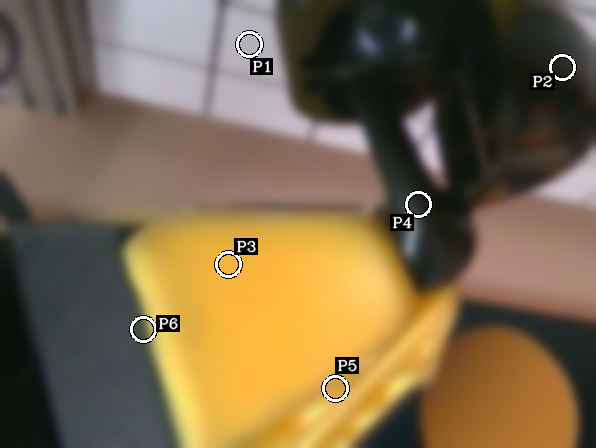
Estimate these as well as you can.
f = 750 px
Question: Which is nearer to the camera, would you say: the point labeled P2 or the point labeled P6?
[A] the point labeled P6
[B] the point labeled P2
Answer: B

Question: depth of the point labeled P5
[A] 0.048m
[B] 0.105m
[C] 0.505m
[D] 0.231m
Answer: B

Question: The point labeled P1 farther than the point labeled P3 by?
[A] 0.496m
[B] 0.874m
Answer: A

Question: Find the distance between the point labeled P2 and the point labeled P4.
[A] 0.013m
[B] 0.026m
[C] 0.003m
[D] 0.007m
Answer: B

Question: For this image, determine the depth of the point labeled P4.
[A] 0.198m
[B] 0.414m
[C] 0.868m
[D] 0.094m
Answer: D

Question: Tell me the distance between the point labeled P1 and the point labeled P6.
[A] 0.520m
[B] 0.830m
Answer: A

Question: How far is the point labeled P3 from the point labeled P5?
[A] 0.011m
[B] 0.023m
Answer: B

